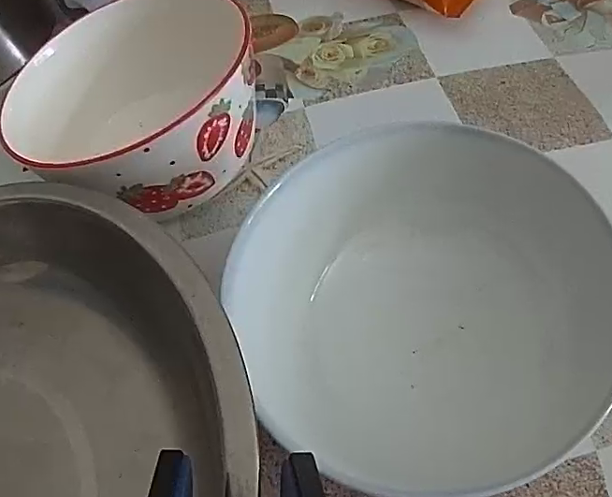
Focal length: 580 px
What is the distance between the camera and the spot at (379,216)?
Approximately 18.7 centimetres.
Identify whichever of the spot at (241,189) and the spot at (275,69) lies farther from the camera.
The spot at (275,69).
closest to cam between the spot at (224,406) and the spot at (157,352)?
The spot at (224,406).
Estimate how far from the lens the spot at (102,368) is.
Approximately 18.0 centimetres.
